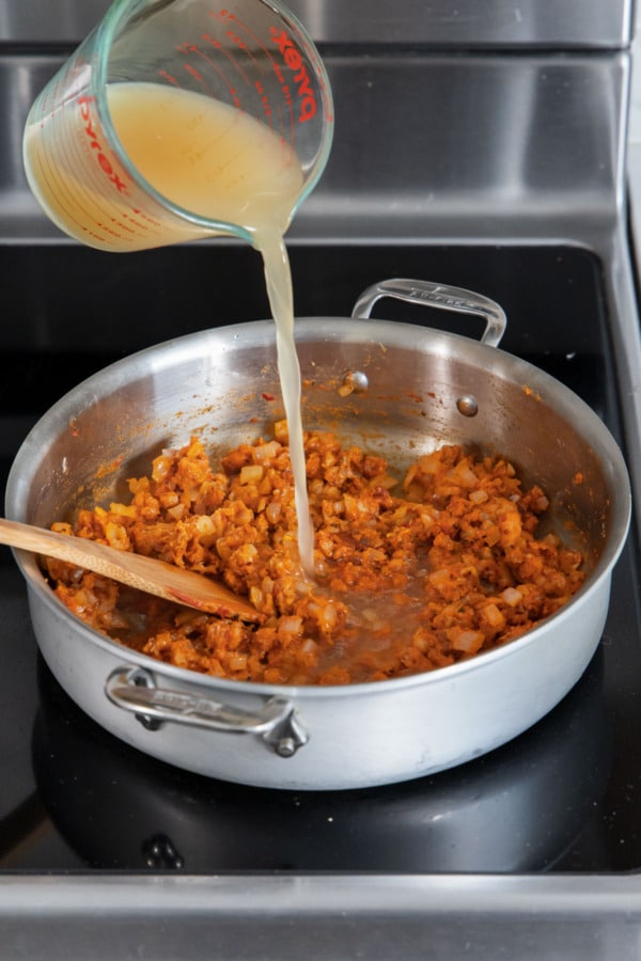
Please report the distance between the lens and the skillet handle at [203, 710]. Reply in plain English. Estimated at 34 in.
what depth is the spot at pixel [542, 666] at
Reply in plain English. It's about 36 in away.
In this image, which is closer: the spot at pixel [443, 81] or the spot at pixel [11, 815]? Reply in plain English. The spot at pixel [11, 815], by the look of it.
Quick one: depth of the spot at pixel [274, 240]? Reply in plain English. The camera is 39 in from the spot at pixel [274, 240].
